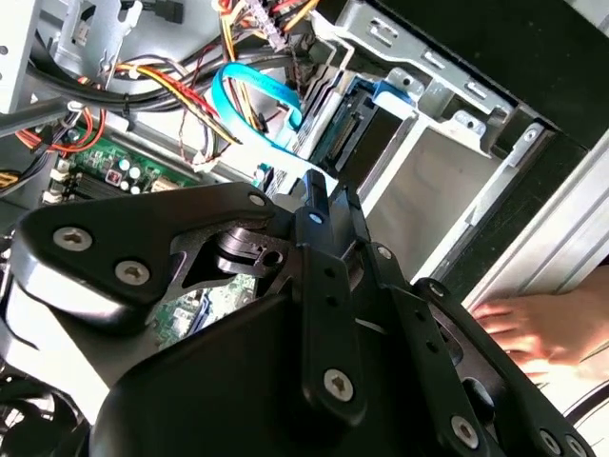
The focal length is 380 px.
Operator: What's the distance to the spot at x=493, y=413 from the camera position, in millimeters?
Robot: Approx. 91 millimeters
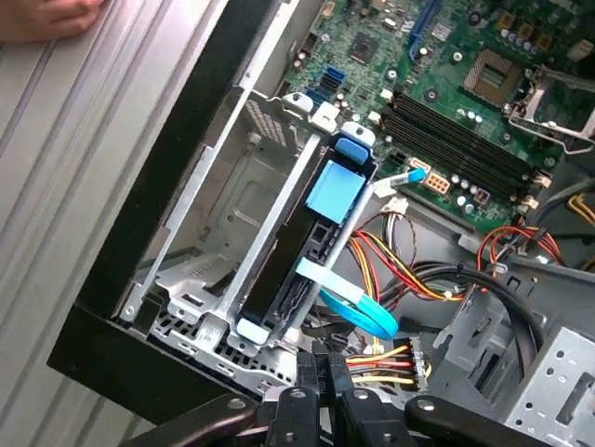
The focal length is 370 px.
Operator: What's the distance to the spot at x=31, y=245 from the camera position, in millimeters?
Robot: Approx. 356 millimeters
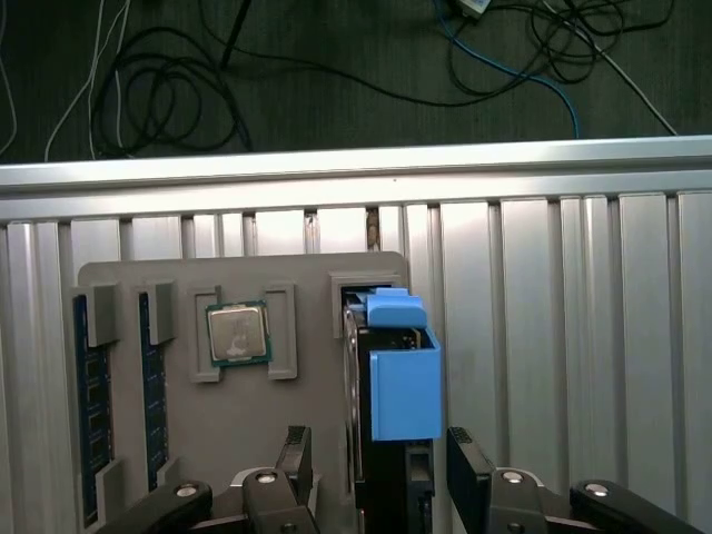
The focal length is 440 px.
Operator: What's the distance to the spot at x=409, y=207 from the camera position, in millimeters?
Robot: Approx. 288 millimeters
